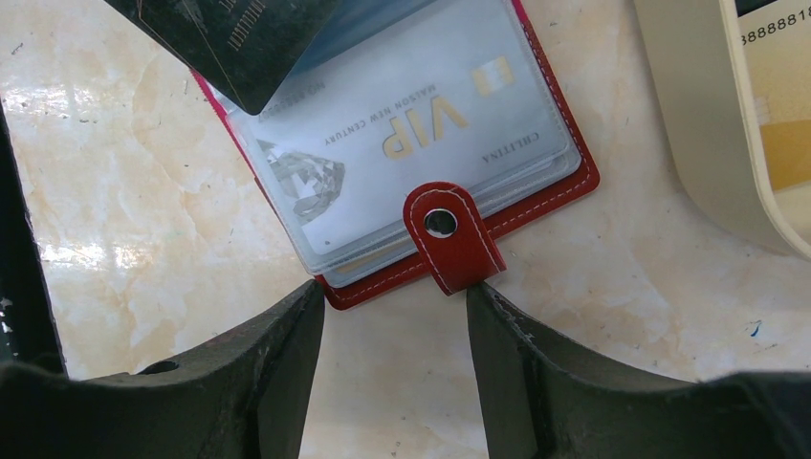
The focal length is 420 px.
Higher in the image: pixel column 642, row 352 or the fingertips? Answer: The fingertips are higher in the image.
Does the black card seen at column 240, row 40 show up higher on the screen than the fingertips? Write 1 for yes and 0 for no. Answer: 1.
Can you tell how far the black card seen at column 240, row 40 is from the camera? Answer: It's about 10.6 centimetres away.
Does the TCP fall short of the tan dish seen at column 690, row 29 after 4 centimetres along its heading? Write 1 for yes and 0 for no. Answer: 0
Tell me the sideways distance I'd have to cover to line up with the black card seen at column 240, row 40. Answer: 3.8 centimetres left or so.
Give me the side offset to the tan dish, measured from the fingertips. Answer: Should be 7.1 centimetres right.
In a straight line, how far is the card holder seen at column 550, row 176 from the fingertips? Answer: The card holder seen at column 550, row 176 is 6.5 centimetres away.
